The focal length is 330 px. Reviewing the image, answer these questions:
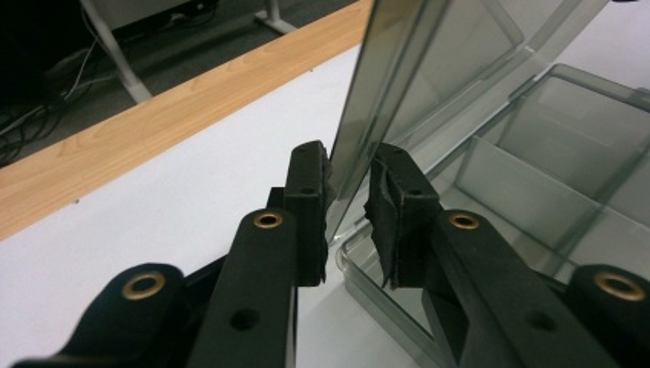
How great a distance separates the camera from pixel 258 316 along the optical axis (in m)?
0.051

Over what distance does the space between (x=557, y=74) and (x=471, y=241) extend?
0.191 metres

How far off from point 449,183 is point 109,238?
20.4cm

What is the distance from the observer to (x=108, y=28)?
124.5 cm

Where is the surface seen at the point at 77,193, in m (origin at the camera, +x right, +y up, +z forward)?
(-0.182, -0.007, 0.242)

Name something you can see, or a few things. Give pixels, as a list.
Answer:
- lid (428,69)

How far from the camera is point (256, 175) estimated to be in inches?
8.64

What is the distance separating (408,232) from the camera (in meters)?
0.079

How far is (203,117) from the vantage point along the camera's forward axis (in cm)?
29.0

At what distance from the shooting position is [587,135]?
17.5 cm

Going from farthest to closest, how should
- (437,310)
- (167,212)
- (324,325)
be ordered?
1. (167,212)
2. (324,325)
3. (437,310)

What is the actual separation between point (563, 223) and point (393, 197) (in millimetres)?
122

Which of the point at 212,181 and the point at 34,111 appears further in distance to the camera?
the point at 34,111

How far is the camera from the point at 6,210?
0.769 feet

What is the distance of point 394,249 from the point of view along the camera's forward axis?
8.2 cm

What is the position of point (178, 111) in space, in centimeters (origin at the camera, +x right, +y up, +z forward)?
(-13.1, 6.5, 29.6)

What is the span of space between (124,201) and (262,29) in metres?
1.744

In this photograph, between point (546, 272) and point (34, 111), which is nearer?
point (546, 272)
